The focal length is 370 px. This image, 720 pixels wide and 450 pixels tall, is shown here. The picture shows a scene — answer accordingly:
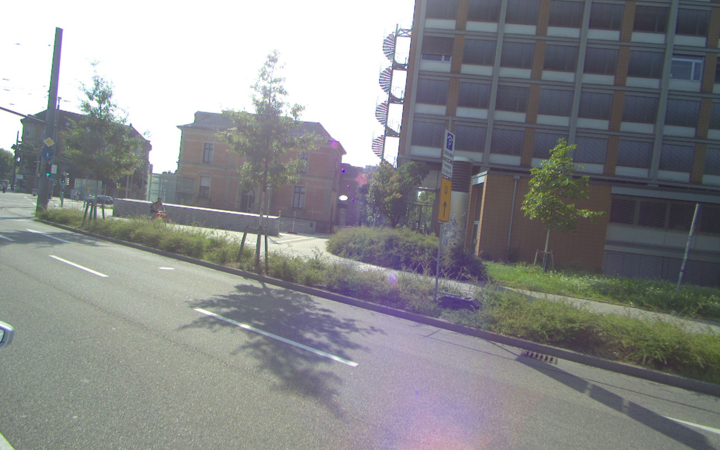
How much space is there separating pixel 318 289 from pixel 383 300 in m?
1.68

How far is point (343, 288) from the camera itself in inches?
340

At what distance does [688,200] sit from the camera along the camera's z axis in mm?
18790

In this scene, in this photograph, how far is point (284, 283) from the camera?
353 inches

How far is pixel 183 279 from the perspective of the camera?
27.0ft

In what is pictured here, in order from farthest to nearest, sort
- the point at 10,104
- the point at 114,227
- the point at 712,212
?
the point at 10,104 → the point at 712,212 → the point at 114,227

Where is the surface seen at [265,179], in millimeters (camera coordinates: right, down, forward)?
(-2755, -1542, 10588)

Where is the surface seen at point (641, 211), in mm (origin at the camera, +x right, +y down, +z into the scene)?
(14635, -1202, 19335)

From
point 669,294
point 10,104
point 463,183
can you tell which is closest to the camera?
point 669,294

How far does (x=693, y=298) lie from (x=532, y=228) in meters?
9.35

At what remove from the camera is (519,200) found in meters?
20.0

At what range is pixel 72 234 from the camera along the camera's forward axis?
1517cm

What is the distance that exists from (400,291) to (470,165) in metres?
7.81

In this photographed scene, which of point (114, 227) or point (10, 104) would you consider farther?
point (10, 104)

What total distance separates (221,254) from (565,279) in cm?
1228

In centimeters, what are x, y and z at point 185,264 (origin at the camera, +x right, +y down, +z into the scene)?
(-504, 80, 1060)

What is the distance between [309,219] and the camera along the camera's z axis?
45254mm

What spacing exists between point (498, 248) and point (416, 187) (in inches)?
590

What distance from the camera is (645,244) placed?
19.3 metres

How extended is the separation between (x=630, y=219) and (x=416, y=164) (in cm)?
1439

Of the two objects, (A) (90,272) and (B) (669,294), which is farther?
(B) (669,294)

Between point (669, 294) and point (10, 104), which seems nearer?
point (669, 294)

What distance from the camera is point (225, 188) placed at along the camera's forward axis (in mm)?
45762
